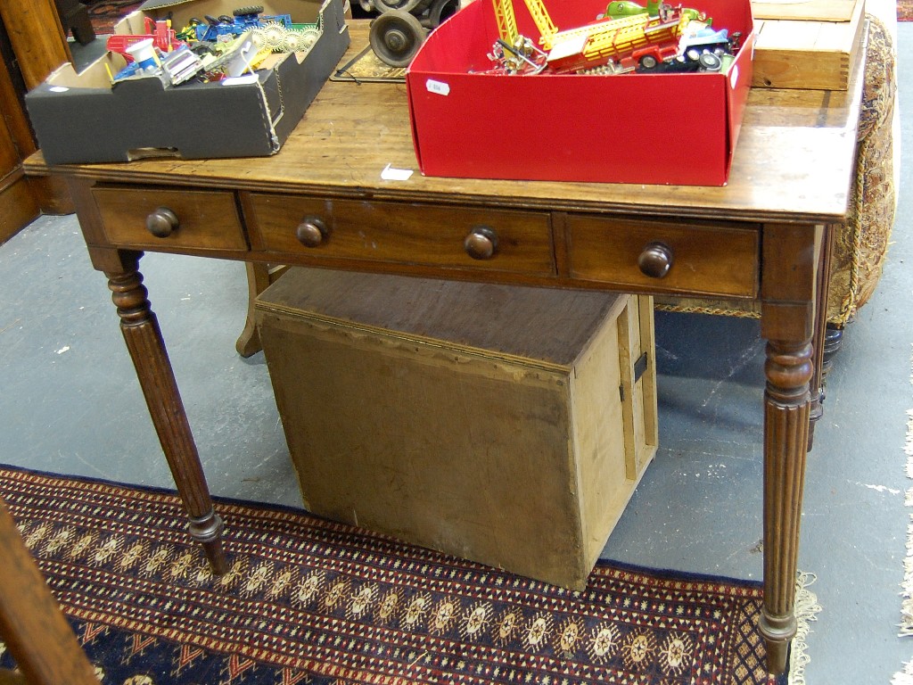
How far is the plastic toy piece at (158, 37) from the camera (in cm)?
161.1
